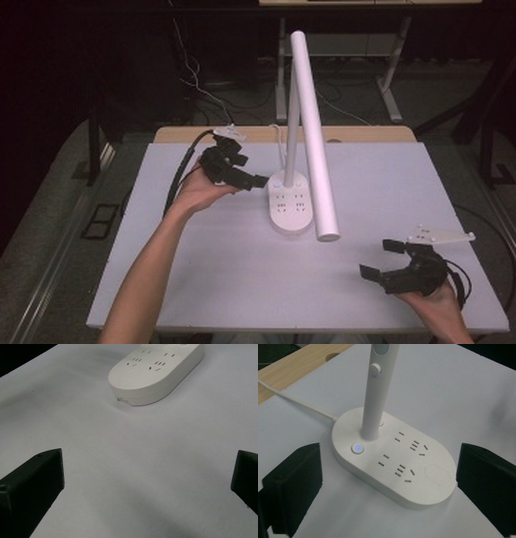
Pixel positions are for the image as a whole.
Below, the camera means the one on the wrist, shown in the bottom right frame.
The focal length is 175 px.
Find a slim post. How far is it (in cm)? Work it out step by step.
Pixel: (377, 392)
Endpoints: (365, 388), (387, 393)
Size in pixels = √((387 − 365)² + (393 − 388)²) = 23 px
Real size ≈ 2.1 cm
Depth = focal length × real size ÷ size in pixels = 175 × 2.1 ÷ 23 = 16.0 cm
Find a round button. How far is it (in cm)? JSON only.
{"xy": [358, 449], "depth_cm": 22.5}
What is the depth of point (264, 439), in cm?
25.2
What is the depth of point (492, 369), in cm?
41.8
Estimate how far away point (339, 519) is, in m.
0.209
